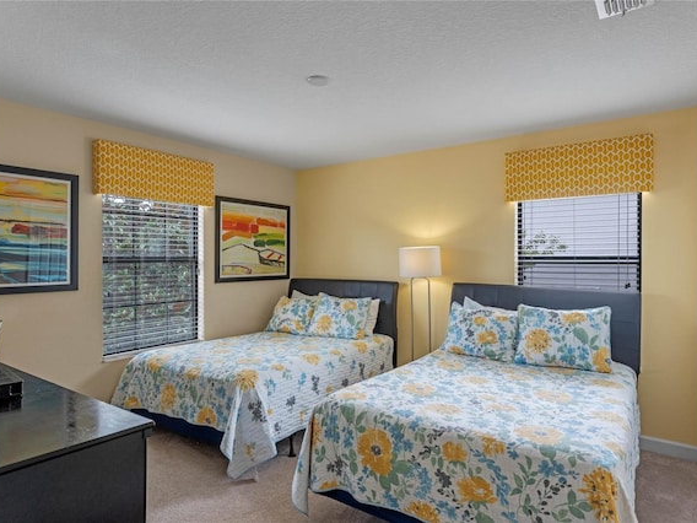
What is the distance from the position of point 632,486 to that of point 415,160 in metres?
3.19

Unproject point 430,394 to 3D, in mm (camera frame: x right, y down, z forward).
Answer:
(449, 731, 2474)

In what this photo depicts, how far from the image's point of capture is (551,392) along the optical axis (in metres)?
2.53

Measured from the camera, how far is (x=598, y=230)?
139 inches

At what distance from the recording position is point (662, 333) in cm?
320

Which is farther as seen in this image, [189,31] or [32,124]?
[32,124]

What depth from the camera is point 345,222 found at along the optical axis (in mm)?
4884

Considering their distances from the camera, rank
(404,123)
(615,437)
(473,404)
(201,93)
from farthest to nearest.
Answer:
(404,123), (201,93), (473,404), (615,437)

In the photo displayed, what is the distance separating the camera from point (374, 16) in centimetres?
198

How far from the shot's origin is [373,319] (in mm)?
4336

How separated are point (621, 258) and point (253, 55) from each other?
2979mm

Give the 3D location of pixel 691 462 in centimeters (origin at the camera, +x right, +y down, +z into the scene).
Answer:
(236, 138, 306)

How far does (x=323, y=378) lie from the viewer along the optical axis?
3.52 m

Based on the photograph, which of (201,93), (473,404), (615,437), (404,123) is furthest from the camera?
(404,123)

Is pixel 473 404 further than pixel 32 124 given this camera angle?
No

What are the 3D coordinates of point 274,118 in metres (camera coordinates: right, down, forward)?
(-0.55, -1.06, 3.36)

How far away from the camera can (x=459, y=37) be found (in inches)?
84.7

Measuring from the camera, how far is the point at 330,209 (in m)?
5.00

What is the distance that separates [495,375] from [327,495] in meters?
1.28

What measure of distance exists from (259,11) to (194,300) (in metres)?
2.92

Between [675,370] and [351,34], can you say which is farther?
[675,370]

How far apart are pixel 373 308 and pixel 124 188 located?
7.83ft

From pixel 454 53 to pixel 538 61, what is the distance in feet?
1.57
